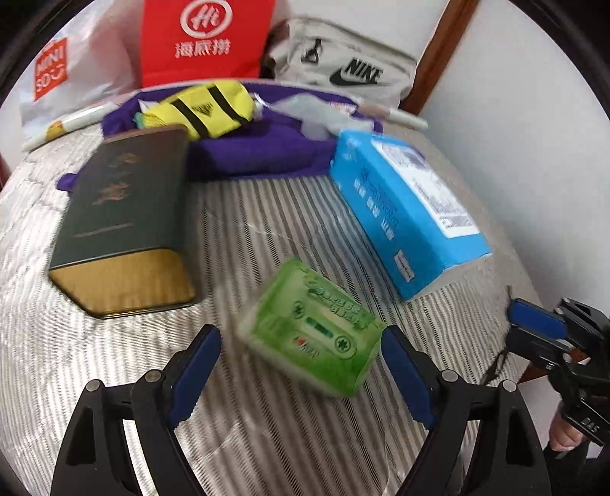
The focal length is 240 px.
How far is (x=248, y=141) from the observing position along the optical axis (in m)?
0.177

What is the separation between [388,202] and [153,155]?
0.163 m

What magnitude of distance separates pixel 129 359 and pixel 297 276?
0.378ft

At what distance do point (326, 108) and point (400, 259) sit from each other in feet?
0.701

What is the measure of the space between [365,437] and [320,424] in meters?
0.033

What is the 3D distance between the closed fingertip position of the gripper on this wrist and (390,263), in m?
0.093

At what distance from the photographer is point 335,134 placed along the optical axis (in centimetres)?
21.1

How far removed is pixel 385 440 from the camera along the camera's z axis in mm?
115

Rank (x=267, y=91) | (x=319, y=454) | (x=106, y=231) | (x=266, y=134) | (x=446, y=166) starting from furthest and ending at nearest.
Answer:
(x=446, y=166) > (x=267, y=91) > (x=266, y=134) > (x=319, y=454) > (x=106, y=231)

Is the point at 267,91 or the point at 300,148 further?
the point at 267,91

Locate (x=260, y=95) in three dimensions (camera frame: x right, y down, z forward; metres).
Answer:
(-0.064, -0.267, 0.295)

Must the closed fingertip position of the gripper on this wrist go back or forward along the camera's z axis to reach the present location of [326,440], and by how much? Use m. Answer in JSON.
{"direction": "back", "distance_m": 0.021}

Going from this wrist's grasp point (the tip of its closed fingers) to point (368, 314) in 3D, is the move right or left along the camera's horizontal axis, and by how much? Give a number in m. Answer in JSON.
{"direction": "right", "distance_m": 0.040}

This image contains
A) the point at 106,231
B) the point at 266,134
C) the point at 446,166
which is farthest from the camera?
the point at 446,166

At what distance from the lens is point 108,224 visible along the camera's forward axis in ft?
0.256

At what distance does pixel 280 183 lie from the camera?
0.700 feet

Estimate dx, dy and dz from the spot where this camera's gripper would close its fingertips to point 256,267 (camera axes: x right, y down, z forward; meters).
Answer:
(-0.031, -0.033, 0.029)

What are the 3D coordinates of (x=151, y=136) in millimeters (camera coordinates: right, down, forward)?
(-103, -88, 119)

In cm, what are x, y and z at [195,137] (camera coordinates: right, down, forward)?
(-8.8, -10.6, 16.1)

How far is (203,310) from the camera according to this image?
134mm

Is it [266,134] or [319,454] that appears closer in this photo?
[319,454]

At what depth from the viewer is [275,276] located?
13.0 centimetres

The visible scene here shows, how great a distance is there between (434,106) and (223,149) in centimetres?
70.1

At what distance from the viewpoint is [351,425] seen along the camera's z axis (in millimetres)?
118

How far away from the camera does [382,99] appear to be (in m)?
0.396

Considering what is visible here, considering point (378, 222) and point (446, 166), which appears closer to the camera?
point (378, 222)

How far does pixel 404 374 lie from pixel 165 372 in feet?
0.306
